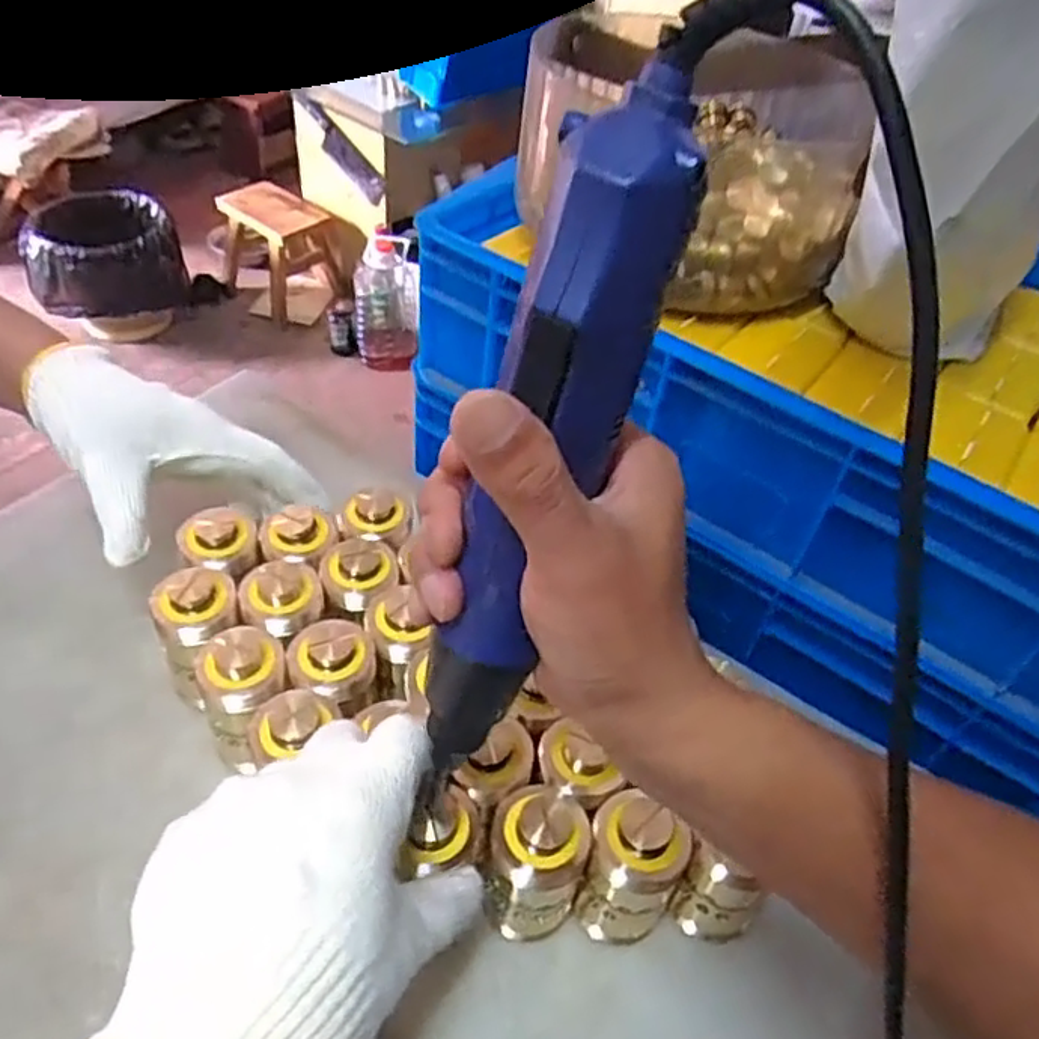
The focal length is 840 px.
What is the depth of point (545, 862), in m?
0.348
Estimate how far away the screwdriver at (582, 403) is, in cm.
25.3
